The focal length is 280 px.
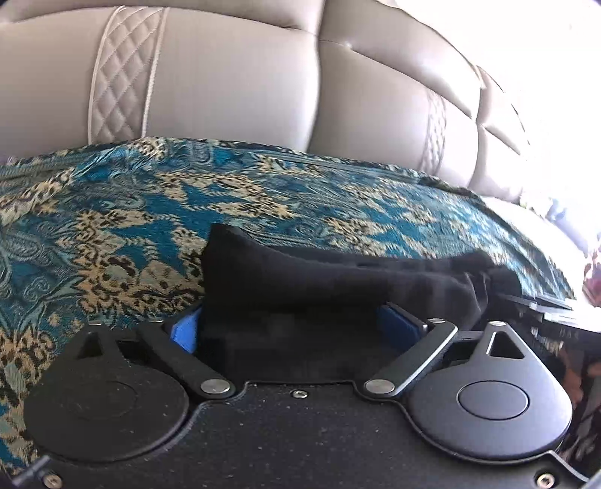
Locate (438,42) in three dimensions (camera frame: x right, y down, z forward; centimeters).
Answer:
(37.0, -51.5, 53.9)

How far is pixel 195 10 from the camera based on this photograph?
1.016 feet

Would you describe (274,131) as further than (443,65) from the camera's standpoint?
No

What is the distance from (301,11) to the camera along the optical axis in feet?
1.289

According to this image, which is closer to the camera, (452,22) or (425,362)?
(425,362)

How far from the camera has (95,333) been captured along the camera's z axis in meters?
0.075

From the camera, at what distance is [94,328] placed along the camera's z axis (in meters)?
0.078

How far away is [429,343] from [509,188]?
1.323m

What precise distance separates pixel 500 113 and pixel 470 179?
1.197 ft

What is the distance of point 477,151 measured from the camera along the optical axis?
79.0 cm

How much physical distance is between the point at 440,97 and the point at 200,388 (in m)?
0.788

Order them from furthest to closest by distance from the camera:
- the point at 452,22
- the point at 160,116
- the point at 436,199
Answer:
the point at 452,22
the point at 436,199
the point at 160,116

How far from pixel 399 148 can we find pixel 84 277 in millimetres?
597

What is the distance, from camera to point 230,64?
0.350 metres

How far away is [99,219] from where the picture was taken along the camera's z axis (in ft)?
0.629

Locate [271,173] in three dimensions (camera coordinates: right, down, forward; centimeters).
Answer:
(-3.6, -8.4, 36.2)

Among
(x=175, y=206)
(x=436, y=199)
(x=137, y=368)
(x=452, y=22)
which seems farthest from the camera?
(x=452, y=22)

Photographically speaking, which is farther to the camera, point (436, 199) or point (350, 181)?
point (436, 199)

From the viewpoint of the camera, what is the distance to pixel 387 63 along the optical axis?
0.516 meters

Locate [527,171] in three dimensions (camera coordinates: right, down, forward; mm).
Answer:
(1266, -366, 1133)

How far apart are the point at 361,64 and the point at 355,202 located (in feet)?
1.103

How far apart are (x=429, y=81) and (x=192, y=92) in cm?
57.4

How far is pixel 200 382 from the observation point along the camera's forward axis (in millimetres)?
60
